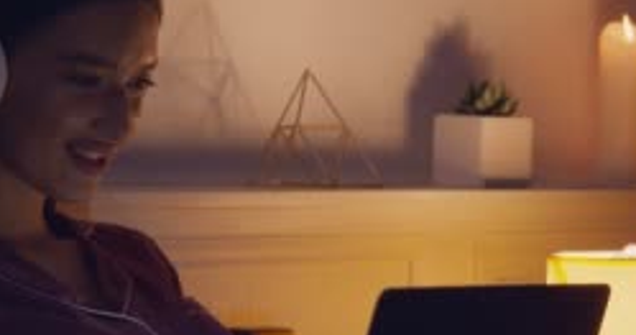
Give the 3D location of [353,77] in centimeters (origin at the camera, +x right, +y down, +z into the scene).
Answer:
(5, -12, 287)

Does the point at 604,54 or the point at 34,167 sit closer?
the point at 34,167

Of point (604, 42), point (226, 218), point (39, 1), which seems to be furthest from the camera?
point (604, 42)

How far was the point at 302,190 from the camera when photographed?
2.66 metres

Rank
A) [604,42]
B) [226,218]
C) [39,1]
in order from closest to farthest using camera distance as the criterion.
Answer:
[39,1], [226,218], [604,42]

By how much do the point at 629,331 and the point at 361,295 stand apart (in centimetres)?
35

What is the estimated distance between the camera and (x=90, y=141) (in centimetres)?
194

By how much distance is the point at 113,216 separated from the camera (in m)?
2.43

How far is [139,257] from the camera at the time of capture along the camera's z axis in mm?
2142

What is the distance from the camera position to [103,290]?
6.64 ft

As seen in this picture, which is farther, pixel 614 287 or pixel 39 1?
pixel 614 287

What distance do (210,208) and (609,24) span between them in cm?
89

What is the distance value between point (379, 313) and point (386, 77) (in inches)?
51.8

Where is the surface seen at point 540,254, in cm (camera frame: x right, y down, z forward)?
(31, 12, 295)

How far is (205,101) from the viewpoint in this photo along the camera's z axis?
271 centimetres

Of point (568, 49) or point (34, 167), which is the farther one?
point (568, 49)

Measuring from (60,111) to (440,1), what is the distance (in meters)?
1.14

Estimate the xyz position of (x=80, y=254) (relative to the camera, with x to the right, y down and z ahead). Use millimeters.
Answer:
(-236, 86, 2050)

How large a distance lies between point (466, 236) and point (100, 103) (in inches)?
39.9

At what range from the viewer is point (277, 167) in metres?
2.78

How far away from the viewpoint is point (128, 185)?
2.62 metres

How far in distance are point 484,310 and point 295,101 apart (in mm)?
1111

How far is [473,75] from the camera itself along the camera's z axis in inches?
119
